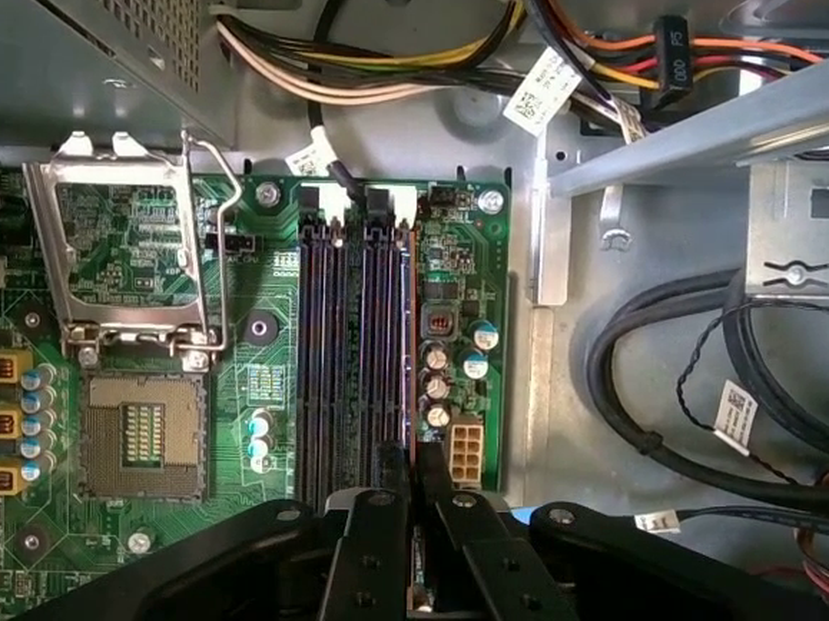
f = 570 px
<question>If the ram shifted slightly left in the frame, would the horizontal distance between the ram and the open processor socket shrink?
[A] yes
[B] no</question>
<answer>A</answer>
<question>Is the open processor socket lost if only the right half of the frame is kept?
[A] no
[B] yes</question>
<answer>B</answer>
